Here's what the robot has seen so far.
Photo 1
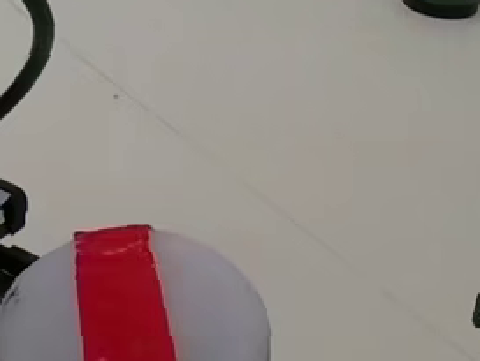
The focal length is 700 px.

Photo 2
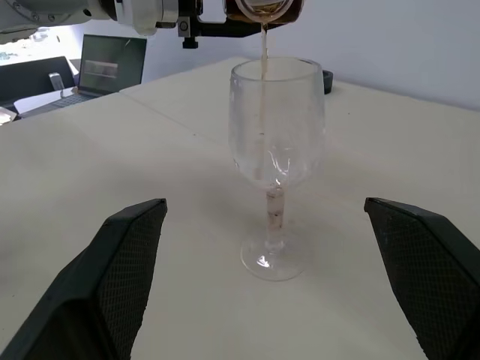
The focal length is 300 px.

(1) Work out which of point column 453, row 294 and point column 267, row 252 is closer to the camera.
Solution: point column 453, row 294
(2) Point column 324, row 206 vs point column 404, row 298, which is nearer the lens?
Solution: point column 404, row 298
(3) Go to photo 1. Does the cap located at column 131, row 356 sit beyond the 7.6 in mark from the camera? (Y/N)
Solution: N
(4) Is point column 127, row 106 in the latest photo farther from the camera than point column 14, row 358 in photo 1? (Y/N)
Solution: Y
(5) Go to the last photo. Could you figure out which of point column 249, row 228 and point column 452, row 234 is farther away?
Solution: point column 249, row 228
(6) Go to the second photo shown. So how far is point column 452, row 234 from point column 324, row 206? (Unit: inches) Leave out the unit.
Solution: 10.3
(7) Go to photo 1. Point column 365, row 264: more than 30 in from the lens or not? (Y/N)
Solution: N
